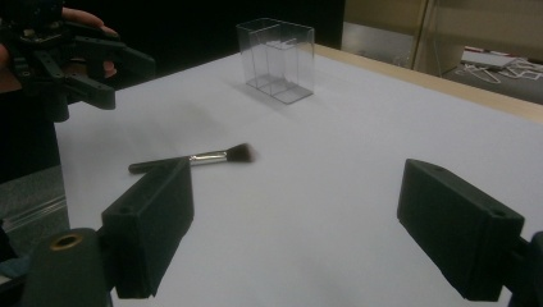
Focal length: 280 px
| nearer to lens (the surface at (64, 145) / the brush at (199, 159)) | brush at (199, 159) |
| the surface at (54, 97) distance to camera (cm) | 29.2 |
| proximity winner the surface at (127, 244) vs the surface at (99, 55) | surface at (127, 244) |
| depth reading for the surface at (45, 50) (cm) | 27.3 |
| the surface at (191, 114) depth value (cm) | 44.3 |
